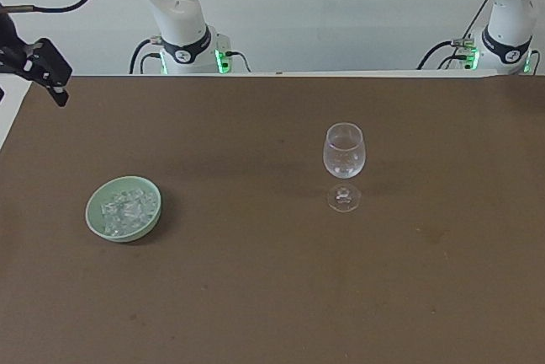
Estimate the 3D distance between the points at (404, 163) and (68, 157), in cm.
71.0
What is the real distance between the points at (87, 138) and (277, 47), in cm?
97.2
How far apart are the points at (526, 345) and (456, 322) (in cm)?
12.1
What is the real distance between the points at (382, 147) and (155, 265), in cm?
51.6
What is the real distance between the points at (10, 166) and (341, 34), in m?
1.201
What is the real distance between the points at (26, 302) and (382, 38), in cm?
145.0
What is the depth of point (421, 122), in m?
1.170
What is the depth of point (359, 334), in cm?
88.2
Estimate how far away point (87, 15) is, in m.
1.812
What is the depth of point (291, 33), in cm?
191.3
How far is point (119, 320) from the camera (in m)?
0.889
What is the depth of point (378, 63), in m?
2.044
